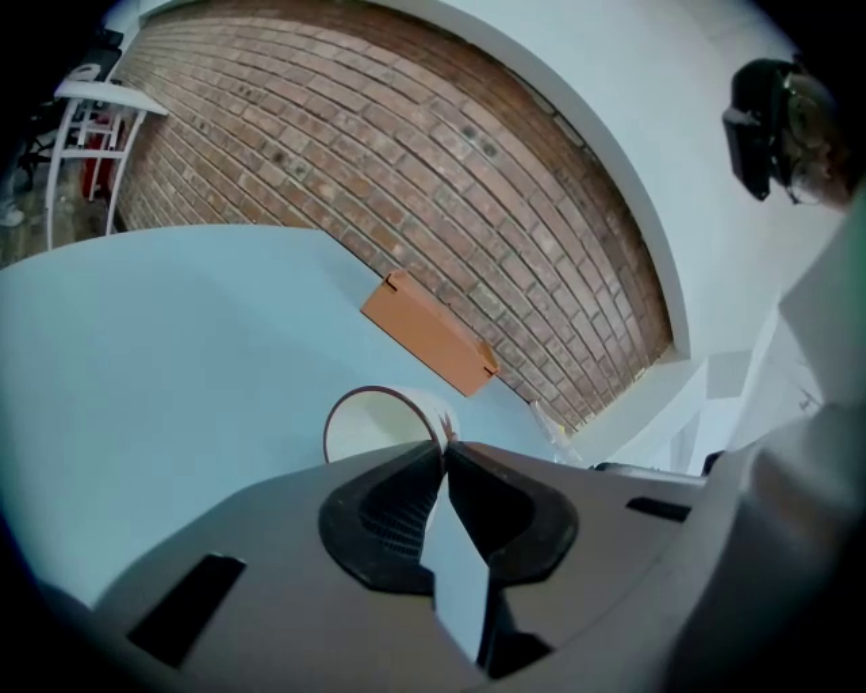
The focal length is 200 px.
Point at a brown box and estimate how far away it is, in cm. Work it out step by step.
Pixel: (401, 306)
Edge pixels: (378, 287), (485, 381)
Size in the image = √((485 − 378)² + (381 − 287)²) = 142 px
Actual size ≈ 23.1 cm
Depth = focal length × actual size ÷ size in the image = 200 × 23.1 ÷ 142 = 32.5 cm
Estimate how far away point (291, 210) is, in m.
0.43
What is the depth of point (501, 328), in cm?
58.1
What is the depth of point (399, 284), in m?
0.29
